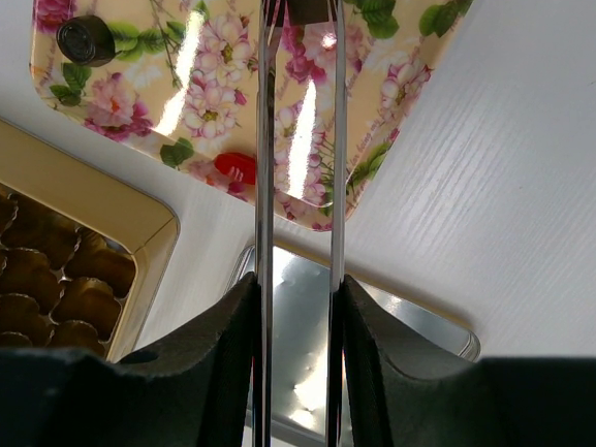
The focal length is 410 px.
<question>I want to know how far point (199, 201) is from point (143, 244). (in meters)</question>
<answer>about 0.051 m</answer>
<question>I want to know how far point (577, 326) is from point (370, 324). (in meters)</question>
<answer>about 0.256 m</answer>
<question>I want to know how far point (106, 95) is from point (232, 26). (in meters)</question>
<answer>about 0.094 m</answer>
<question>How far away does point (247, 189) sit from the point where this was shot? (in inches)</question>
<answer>about 10.1 in</answer>
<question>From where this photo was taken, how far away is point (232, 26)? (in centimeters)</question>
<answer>about 22.5 cm</answer>
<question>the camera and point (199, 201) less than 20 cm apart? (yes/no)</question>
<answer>no</answer>
